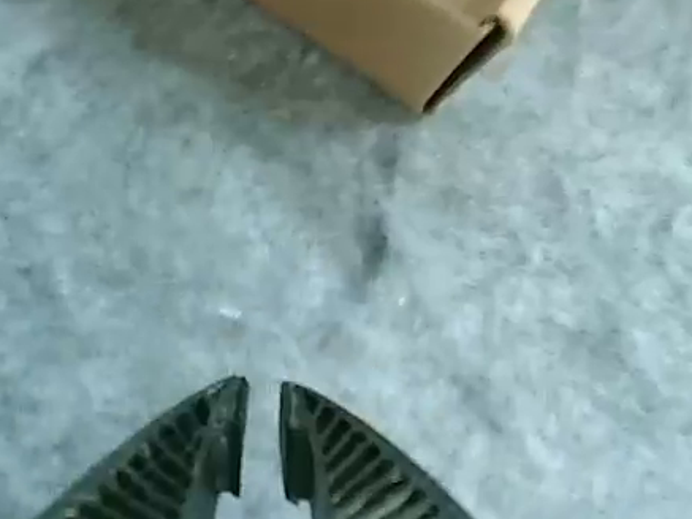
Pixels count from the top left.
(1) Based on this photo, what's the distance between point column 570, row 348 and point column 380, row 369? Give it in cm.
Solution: About 4.8cm
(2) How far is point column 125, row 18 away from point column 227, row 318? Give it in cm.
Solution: About 7.4cm
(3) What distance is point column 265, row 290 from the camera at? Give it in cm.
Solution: About 15.5cm
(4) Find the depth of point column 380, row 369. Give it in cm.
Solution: About 15.7cm
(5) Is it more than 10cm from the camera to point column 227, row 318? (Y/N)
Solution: Y
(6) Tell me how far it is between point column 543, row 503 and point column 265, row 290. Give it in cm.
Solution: About 7.8cm
